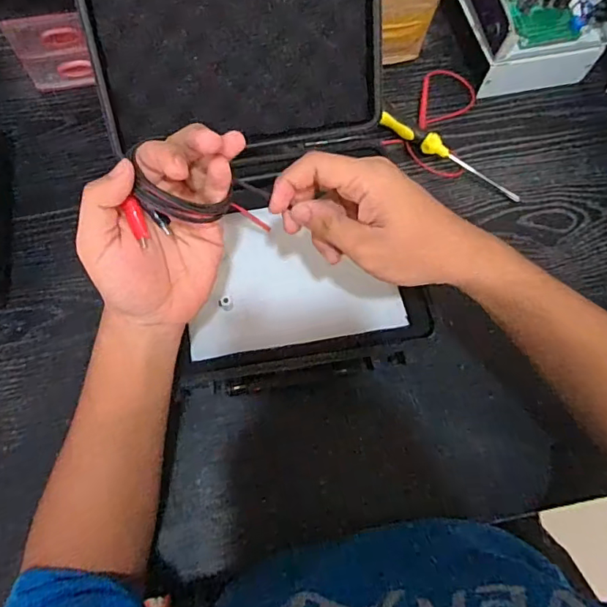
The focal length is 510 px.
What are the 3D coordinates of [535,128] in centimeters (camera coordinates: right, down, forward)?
(28.9, -22.6, 66.0)

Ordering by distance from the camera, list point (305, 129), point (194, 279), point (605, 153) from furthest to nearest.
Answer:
point (605, 153) → point (305, 129) → point (194, 279)

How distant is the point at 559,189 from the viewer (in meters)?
0.64

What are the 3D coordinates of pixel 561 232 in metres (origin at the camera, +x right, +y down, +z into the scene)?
(0.290, -0.087, 0.620)

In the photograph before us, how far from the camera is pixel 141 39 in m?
0.44

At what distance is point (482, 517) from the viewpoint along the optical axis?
0.54 meters

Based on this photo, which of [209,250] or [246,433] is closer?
[209,250]

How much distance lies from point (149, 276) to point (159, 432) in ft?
0.47

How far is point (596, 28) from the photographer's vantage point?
61.8 cm

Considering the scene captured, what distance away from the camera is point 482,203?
628 millimetres

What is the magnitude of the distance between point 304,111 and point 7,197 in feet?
1.19

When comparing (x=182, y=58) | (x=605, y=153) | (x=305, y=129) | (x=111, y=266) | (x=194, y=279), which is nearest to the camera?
(x=111, y=266)

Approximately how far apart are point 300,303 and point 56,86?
1.524ft

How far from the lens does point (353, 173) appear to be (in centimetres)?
33.4

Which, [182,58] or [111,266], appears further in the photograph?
[182,58]

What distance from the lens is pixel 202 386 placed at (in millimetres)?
532

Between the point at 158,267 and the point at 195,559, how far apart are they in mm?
306

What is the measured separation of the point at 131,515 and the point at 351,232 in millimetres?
268

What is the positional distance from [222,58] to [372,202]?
0.821 feet

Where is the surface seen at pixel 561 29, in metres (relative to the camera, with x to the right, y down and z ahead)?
(0.309, -0.335, 0.618)

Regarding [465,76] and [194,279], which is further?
[465,76]

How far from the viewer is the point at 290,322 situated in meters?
0.51

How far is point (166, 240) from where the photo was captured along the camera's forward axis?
33.2cm
